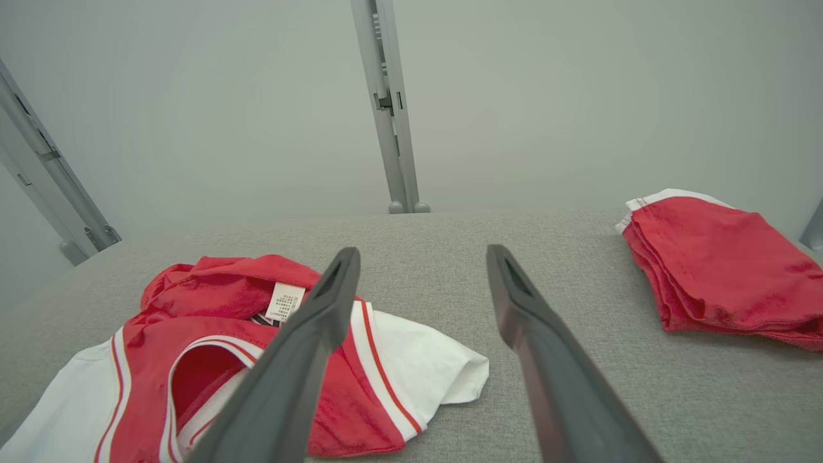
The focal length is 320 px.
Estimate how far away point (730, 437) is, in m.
0.184
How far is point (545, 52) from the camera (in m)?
0.580
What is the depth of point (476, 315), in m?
0.290
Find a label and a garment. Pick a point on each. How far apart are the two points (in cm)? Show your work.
Label: pixel (287, 296), depth ≈ 27.7 cm
Garment: pixel (135, 397), depth ≈ 25.1 cm
Gap across the image ≈ 14.1 cm
Depth gap = 27.7 − 25.1 = 2.6 cm
Distance = √(gap across the image² + depth gap²) = √(14.1² + 2.6²) = 14.3 cm
